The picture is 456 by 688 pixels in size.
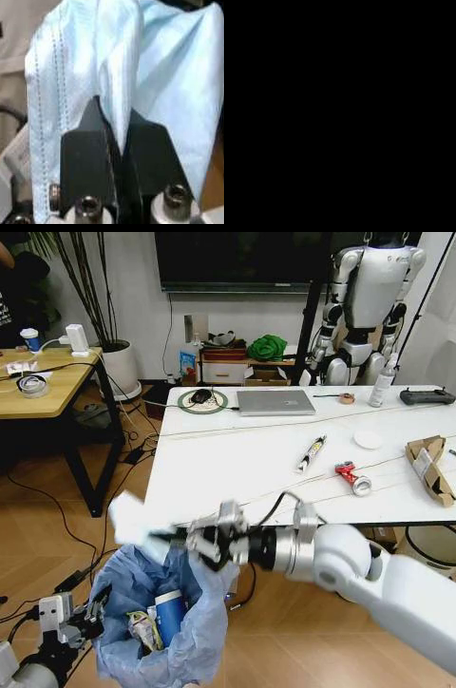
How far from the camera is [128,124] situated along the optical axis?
5.01 inches

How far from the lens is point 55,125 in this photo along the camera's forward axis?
0.503 ft

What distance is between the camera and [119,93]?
0.133 meters

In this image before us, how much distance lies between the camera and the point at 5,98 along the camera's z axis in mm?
792

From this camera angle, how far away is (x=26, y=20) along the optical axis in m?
0.760

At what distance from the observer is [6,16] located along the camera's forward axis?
0.751 metres
